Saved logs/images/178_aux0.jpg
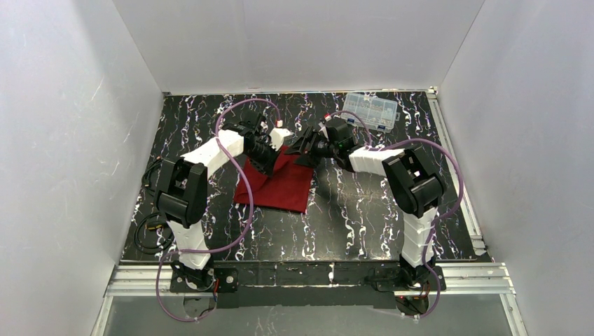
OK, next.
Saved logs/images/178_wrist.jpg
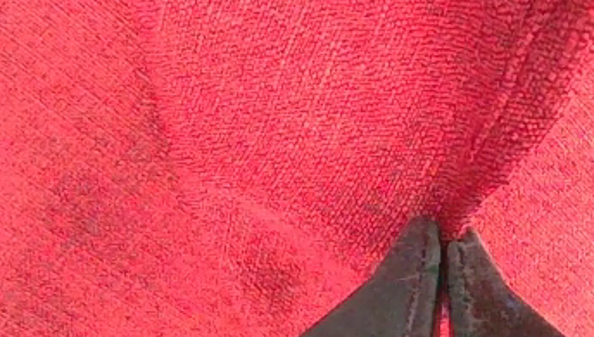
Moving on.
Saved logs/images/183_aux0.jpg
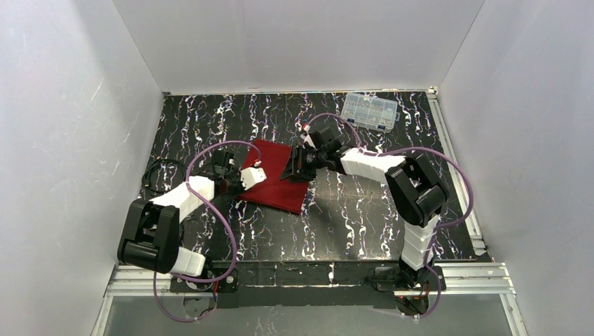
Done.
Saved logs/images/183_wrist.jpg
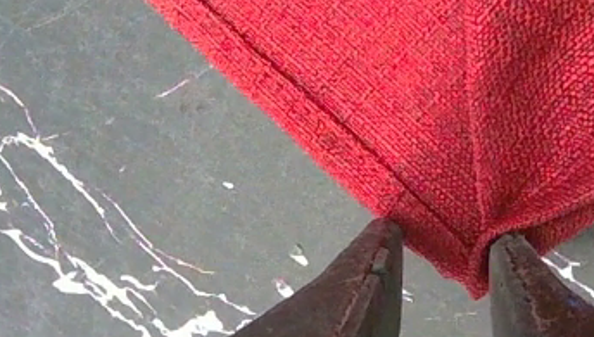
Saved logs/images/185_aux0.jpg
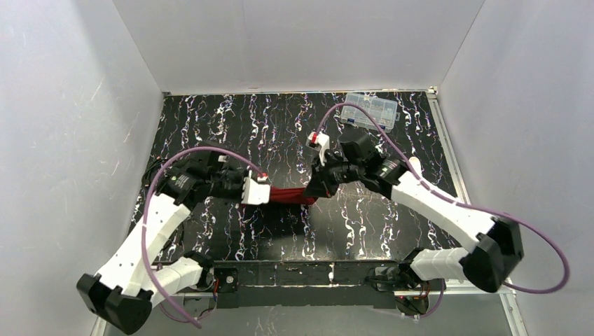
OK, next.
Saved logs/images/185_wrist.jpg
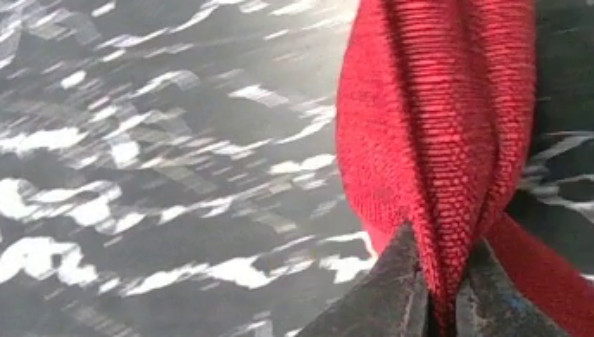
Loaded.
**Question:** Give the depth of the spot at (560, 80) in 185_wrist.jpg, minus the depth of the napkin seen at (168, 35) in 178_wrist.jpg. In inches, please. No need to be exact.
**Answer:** 6 inches.

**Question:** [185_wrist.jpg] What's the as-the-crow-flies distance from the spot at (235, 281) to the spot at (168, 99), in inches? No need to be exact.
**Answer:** 4 inches.

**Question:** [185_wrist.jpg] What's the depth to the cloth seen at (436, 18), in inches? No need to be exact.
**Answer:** 5 inches.

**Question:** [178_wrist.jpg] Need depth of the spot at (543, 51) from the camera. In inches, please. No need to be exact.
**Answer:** 5 inches.

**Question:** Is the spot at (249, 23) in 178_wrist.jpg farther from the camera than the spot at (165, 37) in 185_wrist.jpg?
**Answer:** No.

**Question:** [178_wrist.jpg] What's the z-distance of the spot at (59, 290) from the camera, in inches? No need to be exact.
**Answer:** 8 inches.

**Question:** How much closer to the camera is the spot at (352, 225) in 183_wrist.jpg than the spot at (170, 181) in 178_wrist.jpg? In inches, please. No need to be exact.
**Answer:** 1 inch.

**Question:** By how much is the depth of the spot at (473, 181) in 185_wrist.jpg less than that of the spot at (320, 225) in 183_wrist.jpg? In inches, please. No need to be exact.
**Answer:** 2 inches.

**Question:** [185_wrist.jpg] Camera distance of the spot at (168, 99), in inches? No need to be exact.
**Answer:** 17 inches.

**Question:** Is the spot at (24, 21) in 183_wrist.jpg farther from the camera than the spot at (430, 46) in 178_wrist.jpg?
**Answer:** Yes.

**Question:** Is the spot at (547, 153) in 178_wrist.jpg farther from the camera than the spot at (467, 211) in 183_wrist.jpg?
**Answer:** Yes.

